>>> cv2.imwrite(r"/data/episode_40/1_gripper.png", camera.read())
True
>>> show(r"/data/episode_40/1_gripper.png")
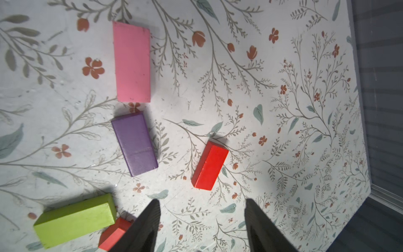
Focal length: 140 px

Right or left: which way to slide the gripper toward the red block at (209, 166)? right
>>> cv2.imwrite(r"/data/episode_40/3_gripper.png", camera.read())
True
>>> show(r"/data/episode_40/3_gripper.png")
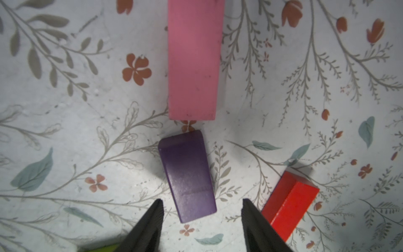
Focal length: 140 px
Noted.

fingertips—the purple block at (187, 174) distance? around 2.2 centimeters
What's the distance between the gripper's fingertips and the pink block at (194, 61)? around 8.5 centimeters
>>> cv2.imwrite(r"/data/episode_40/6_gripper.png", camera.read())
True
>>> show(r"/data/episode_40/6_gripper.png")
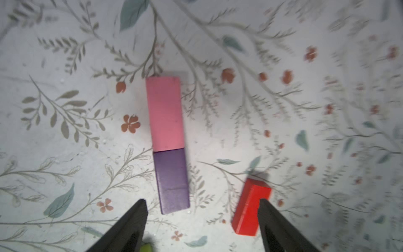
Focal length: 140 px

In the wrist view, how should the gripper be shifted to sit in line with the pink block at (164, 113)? 3.2 centimeters to the left; 4.2 centimeters up
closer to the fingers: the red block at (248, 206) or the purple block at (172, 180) the purple block
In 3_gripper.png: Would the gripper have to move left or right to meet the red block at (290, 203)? right
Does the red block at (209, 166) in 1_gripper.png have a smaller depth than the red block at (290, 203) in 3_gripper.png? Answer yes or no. no
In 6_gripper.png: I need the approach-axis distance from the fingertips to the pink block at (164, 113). around 5.0 centimeters
